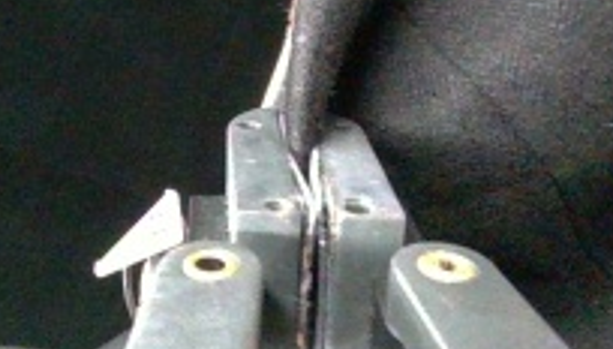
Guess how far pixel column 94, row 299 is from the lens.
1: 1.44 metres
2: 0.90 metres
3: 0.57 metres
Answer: 1
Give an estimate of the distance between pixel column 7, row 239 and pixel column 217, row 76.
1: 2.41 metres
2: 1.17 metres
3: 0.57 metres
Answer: 3
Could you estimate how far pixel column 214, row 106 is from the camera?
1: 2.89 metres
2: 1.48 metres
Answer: 2
